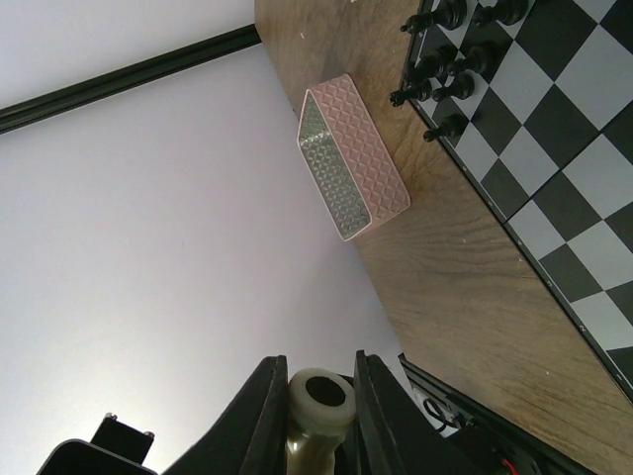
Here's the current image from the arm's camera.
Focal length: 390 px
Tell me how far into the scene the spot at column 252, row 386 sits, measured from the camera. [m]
About 0.07 metres.
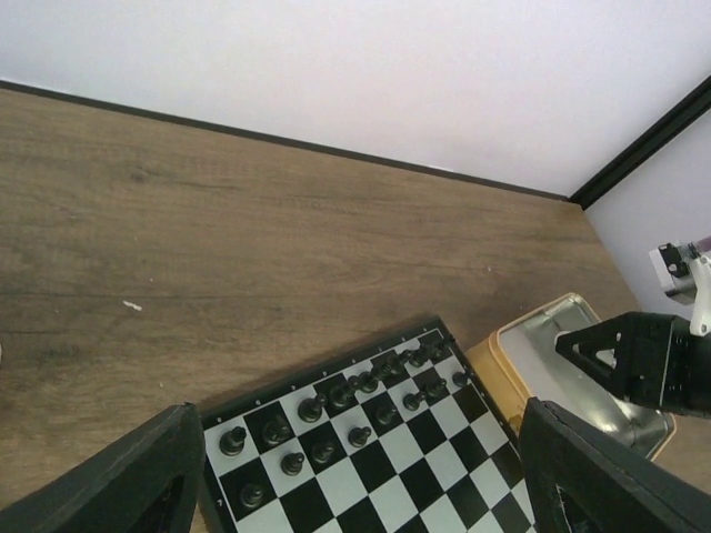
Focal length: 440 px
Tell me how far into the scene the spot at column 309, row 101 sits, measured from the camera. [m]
About 0.55 metres.
